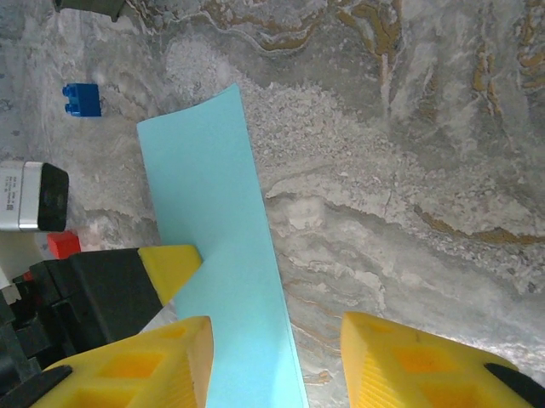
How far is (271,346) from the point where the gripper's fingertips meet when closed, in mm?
123

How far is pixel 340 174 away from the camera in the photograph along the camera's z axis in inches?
5.69

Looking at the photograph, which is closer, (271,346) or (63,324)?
(63,324)

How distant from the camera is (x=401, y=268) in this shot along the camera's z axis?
0.434 ft

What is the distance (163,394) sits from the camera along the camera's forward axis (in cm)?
5.7

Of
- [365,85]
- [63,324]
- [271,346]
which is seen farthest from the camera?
[271,346]

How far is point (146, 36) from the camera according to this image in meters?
0.239

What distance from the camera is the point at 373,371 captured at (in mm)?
67

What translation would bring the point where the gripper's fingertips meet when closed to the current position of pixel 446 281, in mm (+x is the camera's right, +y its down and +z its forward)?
(62, -7, 27)

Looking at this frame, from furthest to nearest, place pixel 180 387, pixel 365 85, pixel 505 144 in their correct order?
pixel 365 85, pixel 505 144, pixel 180 387

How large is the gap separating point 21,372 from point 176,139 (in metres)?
0.158

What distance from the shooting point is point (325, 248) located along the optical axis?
0.520ft

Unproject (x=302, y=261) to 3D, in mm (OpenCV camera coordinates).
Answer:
(15, 29, 171)

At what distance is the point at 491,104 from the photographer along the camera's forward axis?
0.100 metres

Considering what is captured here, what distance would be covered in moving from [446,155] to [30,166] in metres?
0.222

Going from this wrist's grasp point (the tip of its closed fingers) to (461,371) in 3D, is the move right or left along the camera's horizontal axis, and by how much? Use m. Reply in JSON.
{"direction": "right", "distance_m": 0.034}

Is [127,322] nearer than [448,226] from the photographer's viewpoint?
No

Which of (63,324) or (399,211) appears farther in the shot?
(63,324)

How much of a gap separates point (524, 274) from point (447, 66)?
70 millimetres

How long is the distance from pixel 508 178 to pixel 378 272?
0.061 meters

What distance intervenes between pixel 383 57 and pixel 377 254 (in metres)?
0.077

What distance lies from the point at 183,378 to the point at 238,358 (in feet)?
0.604

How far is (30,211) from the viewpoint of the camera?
19.5 centimetres

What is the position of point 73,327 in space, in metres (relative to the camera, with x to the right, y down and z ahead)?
(-0.107, 0.066, 0.176)

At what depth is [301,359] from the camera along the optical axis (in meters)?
0.187

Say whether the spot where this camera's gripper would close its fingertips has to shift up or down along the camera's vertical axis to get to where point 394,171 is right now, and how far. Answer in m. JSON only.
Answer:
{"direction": "up", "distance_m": 0.048}

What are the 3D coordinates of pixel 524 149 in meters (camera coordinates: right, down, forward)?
(0.074, -0.016, 0.097)
